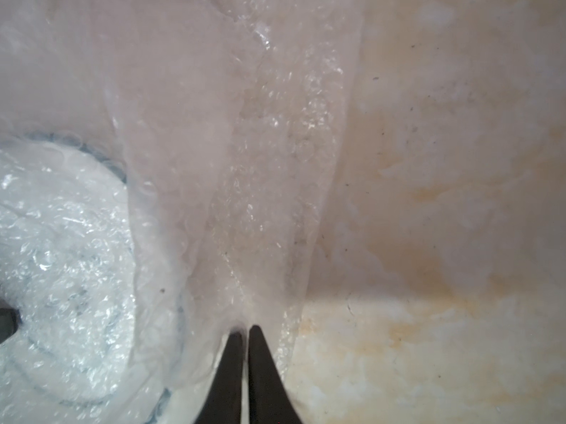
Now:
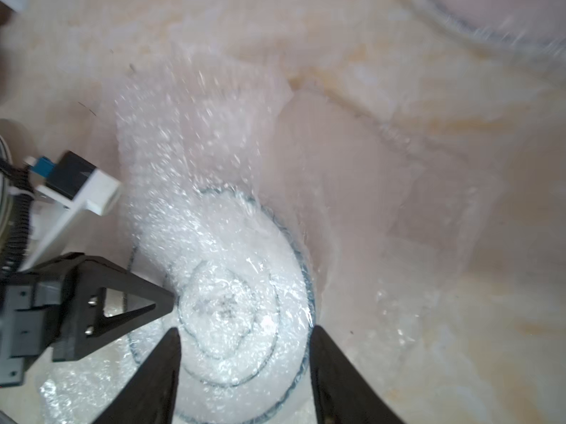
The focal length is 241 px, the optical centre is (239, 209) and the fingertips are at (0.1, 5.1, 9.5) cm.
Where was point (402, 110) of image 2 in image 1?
out of view
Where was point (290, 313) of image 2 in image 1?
[146, 267]
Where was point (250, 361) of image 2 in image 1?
[125, 357]
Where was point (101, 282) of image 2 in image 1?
out of view
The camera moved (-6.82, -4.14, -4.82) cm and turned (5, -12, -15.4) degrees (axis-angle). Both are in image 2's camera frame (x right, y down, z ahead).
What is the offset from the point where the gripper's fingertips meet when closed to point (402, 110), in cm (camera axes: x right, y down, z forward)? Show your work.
In image 1: out of view, so can't triangulate
Estimated depth ≈ 18.6 cm
Right of the camera ≈ 12.6 cm
Down from the camera ≈ -7.1 cm
From the fingertips = (right, down, depth) - fingertips = (12.6, -7.1, 18.6) - (0.1, 5.1, 9.5) = (12.5, -12.2, 9.1) cm
If I closed now, would that point be between the fingertips? no
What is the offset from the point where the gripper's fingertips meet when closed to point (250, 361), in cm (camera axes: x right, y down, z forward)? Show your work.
In image 1: (125, 357)
Lens distortion: small
Without the rotation = (125, 357) rotated by (-5, 12, 15.4) degrees = (142, 344)
Disparity in x = 142 - 250 = -108 px
Pixels from centre = 142 - 239 = -97 px
Depth = (focal length · move right - pixels from centre · move ahead) / disparity = (241 · (-6.82) - (-97) · (-4.82)) / (-108) = (-1643.62 - 467.54) / (-108) = -2111.16 / (-108) = 19.5 cm
Right of the camera ≈ 0.9 cm
Down from the camera ≈ 11.5 cm
From the fingertips = (right, down, depth) - fingertips = (0.9, 11.5, 19.5) - (0.1, 5.1, 9.5) = (0.8, 6.4, 10.0) cm
If I closed now, would that point be between the fingertips? no
